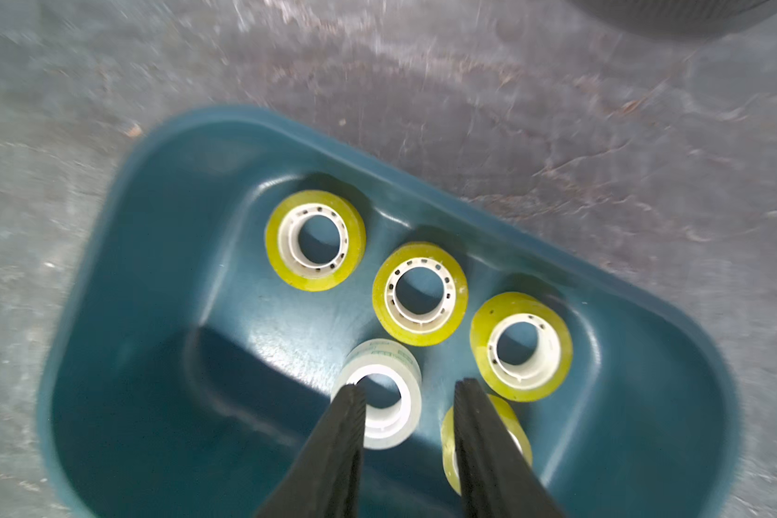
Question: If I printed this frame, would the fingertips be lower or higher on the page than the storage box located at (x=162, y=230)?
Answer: Lower.

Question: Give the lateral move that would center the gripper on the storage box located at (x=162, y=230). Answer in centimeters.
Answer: Left: 11.2 centimeters.

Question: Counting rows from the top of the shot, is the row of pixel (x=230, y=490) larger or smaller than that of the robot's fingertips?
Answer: Larger.

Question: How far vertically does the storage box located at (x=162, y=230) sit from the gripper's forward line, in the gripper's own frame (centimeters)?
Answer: Up: 2.5 centimeters.

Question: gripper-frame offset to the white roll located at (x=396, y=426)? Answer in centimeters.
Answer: Left: 0.8 centimeters, down: 6.9 centimeters, forward: 4.0 centimeters.

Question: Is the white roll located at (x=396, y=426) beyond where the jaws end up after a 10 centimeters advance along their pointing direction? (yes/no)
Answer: No.

